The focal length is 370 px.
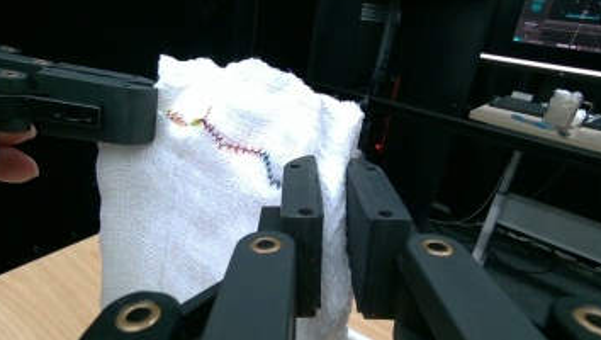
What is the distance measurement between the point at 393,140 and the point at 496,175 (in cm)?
54.6

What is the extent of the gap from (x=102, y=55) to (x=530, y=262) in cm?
199.9

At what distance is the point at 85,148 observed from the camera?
1321 millimetres

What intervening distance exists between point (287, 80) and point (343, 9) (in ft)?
4.665

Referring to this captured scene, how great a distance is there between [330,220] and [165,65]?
0.101 metres

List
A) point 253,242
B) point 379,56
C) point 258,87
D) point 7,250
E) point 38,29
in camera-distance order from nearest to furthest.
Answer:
point 253,242
point 258,87
point 38,29
point 7,250
point 379,56

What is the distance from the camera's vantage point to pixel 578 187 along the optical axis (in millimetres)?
1601

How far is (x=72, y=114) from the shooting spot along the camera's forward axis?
0.138 metres

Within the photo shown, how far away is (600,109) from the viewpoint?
1.322 metres

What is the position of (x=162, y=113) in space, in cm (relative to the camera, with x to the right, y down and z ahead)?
(-5.6, -2.3, 14.9)

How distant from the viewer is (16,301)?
43.6 cm

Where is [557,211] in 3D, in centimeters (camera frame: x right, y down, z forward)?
(100.4, 16.3, 142.8)

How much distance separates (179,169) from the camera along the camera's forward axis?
0.470ft

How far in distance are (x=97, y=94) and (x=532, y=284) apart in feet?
6.192

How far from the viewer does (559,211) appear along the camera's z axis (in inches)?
56.11

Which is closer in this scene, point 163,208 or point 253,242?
point 253,242

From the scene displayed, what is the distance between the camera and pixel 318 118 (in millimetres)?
132

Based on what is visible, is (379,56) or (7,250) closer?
(7,250)

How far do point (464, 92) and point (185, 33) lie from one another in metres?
1.075

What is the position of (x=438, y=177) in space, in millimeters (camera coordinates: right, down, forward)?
(583, 33, 1554)

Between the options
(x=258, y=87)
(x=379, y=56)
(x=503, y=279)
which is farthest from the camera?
(x=379, y=56)

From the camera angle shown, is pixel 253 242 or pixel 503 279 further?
pixel 503 279

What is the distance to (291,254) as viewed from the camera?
6.9 cm
